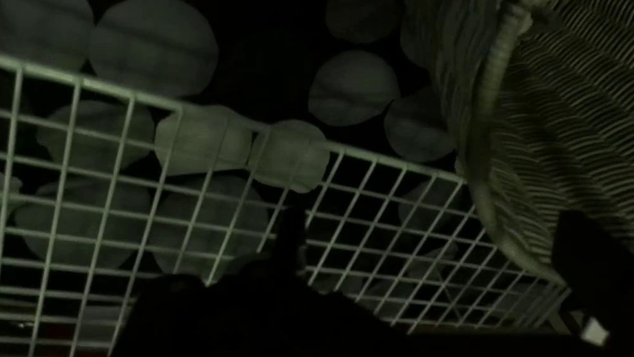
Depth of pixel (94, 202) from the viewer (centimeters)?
Roughly 49.1 cm.
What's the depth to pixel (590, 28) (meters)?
Estimated at 0.428 m.
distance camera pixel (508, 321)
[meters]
0.726 m.
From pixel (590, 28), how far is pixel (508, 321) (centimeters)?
About 47.9 cm apart.
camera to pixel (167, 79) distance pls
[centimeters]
Its depth is about 42.2 cm.
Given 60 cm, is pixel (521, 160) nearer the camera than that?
yes
